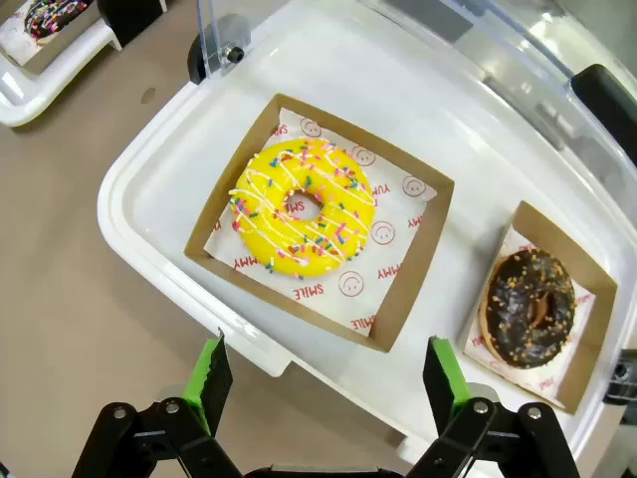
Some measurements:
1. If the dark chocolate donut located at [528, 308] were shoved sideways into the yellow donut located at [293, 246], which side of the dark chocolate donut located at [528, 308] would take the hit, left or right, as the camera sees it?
left
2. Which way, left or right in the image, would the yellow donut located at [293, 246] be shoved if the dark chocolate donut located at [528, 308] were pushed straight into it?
left
